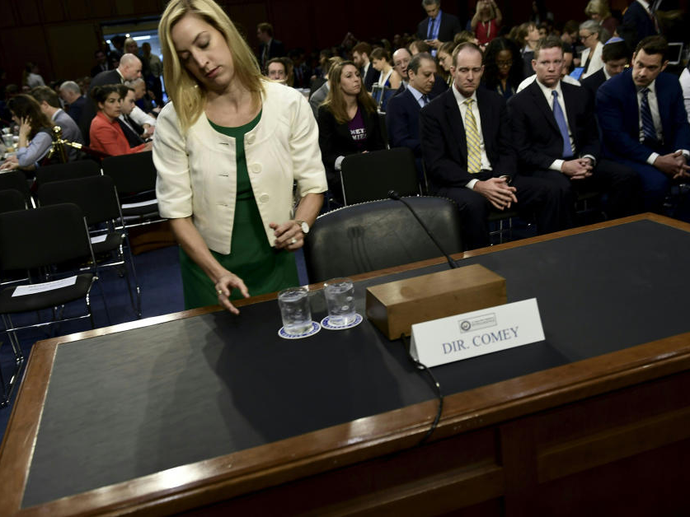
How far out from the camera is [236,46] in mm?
1659

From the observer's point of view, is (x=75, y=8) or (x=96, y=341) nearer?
(x=96, y=341)

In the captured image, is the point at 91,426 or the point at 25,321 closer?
the point at 91,426

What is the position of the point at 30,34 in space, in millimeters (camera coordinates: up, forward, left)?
(4825, 13518, 6784)

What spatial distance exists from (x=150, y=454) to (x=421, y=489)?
1.52 ft

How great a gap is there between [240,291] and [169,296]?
2654 mm

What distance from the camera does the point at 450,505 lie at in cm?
108

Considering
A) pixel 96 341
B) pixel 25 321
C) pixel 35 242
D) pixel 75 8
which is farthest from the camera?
pixel 75 8

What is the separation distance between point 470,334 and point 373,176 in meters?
2.45

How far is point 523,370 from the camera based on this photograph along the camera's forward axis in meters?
1.16

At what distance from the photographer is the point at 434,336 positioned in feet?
3.96

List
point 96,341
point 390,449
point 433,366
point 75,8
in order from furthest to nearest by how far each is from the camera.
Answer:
point 75,8
point 96,341
point 433,366
point 390,449

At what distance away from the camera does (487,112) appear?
3.62m

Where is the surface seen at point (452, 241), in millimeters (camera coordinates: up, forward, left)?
(54, 1971, -343)

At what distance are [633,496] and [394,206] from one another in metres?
1.09

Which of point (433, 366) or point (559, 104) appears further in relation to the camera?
point (559, 104)

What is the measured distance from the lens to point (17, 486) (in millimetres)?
999

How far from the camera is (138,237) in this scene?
17.4ft

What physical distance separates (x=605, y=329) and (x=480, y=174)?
242 centimetres

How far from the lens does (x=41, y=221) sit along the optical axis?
3.35m

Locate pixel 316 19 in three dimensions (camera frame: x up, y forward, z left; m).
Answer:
(5.69, 14.72, 0.68)

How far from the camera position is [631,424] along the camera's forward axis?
1.17 m

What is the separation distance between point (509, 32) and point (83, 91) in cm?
719
